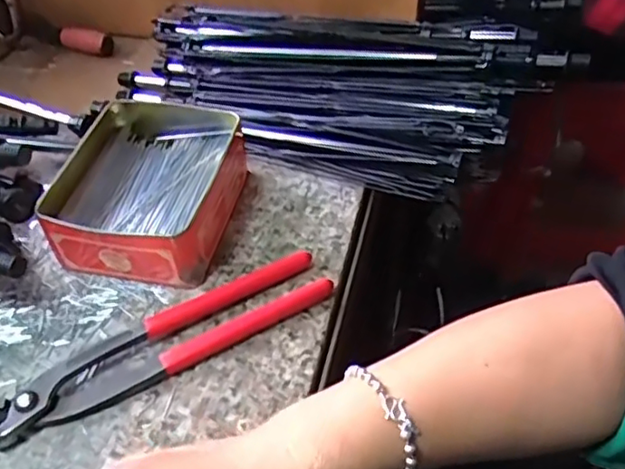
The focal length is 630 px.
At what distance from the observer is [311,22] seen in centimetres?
49.7

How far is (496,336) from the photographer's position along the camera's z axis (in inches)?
11.67

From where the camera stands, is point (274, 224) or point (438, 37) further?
point (438, 37)

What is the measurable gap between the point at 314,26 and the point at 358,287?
610 mm

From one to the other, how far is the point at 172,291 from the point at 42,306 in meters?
0.08

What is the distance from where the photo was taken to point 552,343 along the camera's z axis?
0.29m

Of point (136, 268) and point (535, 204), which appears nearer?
point (136, 268)

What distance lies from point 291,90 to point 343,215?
134 millimetres

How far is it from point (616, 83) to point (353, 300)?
54.0 cm

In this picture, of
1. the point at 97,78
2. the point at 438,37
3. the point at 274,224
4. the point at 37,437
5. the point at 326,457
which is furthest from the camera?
the point at 97,78

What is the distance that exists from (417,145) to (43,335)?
0.27m

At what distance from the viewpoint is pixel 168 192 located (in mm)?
409

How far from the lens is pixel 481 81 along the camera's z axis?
0.46 metres

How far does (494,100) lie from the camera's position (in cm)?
46.4

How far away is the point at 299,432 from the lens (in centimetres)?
26.7

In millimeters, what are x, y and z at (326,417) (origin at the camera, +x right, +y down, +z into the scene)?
(6, 79, 271)

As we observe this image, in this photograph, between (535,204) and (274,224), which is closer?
(274,224)

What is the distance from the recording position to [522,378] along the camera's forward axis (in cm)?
28.1

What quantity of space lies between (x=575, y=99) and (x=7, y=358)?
0.91 m

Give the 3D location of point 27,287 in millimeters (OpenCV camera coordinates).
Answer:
(-177, 33, 392)

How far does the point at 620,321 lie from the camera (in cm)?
28.4

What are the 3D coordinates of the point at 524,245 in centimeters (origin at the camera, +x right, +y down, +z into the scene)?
(52.1, 2.8, 154.5)

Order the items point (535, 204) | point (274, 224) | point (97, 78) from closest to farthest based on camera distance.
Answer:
point (274, 224)
point (97, 78)
point (535, 204)
